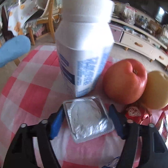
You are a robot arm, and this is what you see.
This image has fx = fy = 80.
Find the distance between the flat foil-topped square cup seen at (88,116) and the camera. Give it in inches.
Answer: 3.8 in.
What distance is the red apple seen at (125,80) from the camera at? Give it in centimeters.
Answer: 9.1 cm.
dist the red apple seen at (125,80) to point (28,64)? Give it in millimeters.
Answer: 220 mm.
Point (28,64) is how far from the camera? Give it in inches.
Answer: 6.7 in.
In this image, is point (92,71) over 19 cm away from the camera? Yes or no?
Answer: No.
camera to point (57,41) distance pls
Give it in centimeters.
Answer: 6.0 cm.
